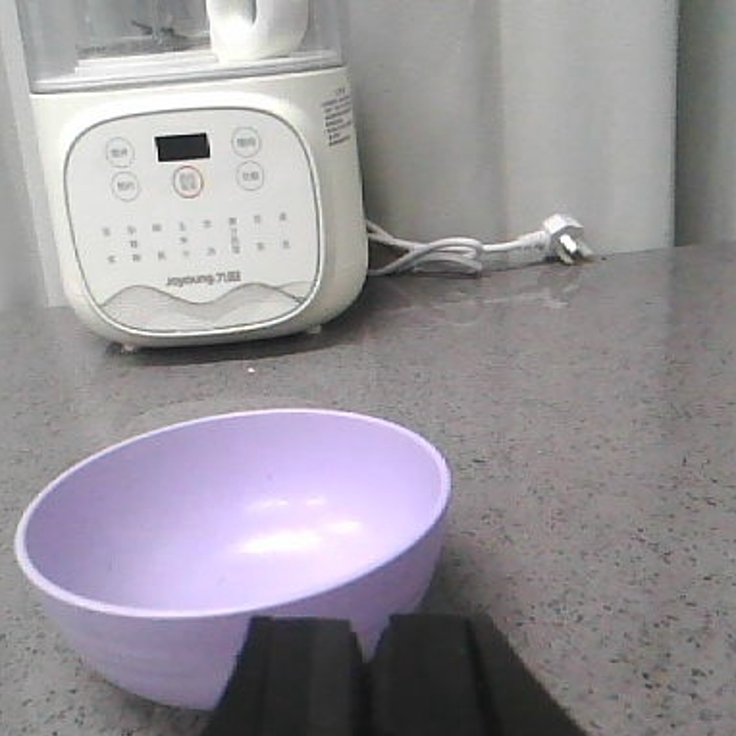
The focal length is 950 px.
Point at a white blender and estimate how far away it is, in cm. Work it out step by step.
Position in the image: (195, 120)
Opposite edges: (44, 180), (354, 143)
Size in pixels = √((354 - 44)² + (180 - 143)²) = 312 px
Physical size ≈ 18.9 cm
Depth = focal length × physical size / size in pixels = 950 × 18.9 / 312 = 57.5 cm
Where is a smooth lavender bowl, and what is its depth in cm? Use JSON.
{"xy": [195, 528], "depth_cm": 34.5}
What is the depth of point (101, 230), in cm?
56.6
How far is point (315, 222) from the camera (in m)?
0.572
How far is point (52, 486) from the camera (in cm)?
31.4
